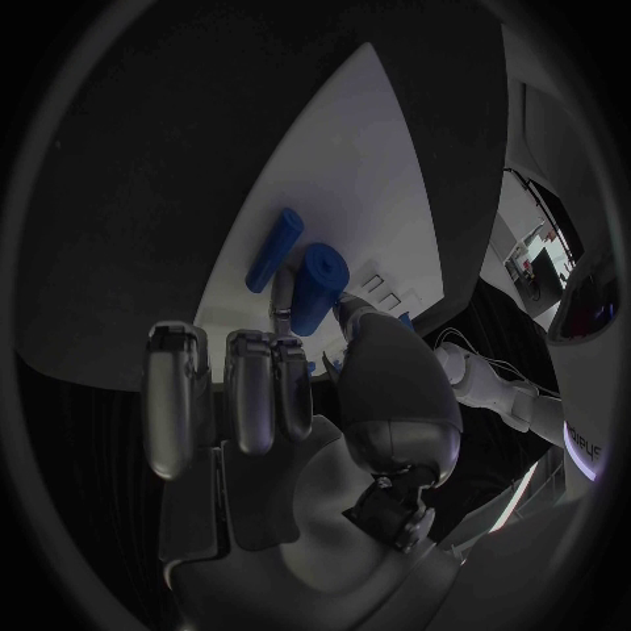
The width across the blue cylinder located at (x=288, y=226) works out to 15 mm.
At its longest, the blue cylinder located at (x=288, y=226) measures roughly 52 mm.
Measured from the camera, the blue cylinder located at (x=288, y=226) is 90 mm away.
